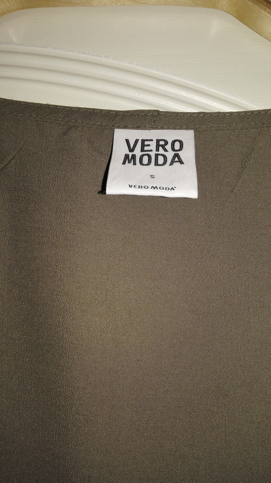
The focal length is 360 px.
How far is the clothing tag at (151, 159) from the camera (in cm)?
17.7
